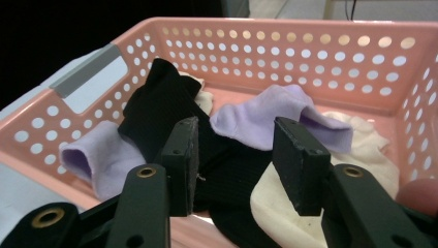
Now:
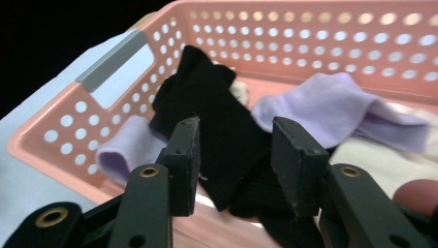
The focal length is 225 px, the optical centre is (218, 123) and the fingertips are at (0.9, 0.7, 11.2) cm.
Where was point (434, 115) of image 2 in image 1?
[365, 121]
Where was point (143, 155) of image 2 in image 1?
[108, 156]
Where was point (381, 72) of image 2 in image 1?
[328, 85]
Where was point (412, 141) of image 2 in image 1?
[341, 143]
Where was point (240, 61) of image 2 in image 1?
[207, 73]
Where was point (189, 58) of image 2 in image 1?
[158, 69]
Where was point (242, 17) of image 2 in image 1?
[208, 34]
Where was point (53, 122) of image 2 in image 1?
[24, 124]
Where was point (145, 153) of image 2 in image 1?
[110, 154]
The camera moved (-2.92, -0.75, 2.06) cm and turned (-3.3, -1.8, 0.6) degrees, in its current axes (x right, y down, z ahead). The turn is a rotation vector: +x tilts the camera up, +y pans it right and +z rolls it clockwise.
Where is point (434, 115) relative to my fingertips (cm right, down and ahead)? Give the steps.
Match in image 1: (365, 121)
Lens distortion: small
Corrected for the turn = (365, 121) rotated by (3.3, 1.8, -0.6) degrees = (376, 106)
Shift in x = 376 - 434 = -58 px
Pixels from centre = 376 - 218 = 158 px
Depth = (focal length × move right - pixels from centre × move ahead) / shift = (225 × (-2.92) - 158 × 2.06) / (-58) = (-657 - 325.48) / (-58) = -982.48 / (-58) = 16.9 cm
Right of the camera = (x - centre x) × depth / focal length = (434 - 218) × 16.9 / 225 = 16.2 cm
Down from the camera = (y - centre y) × depth / focal length = (115 - 123) × 16.9 / 225 = -0.6 cm
From the fingertips = (right, down, depth) - fingertips = (16.2, -0.6, 16.9) - (0.9, 0.7, 11.2) = (15.3, -1.3, 5.7) cm
Would closing now pinch that exact spot? no
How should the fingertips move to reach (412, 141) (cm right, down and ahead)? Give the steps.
Match in image 1: (341, 143)
Lens distortion: small
Corrected for the turn = (341, 143) rotated by (3.3, 1.8, -0.6) degrees = (350, 129)
Shift in x = 350 - 412 = -62 px
Pixels from centre = 350 - 218 = 132 px
Depth = (focal length × move right - pixels from centre × move ahead) / shift = (225 × (-2.92) - 132 × 2.06) / (-62) = (-657 - 271.92) / (-62) = -928.92 / (-62) = 15.0 cm
Right of the camera ≈ 13.1 cm
Down from the camera ≈ 1.2 cm
From the fingertips = (right, down, depth) - fingertips = (13.1, 1.2, 15.0) - (0.9, 0.7, 11.2) = (12.2, 0.5, 3.8) cm
Would closing now pinch that exact spot? no
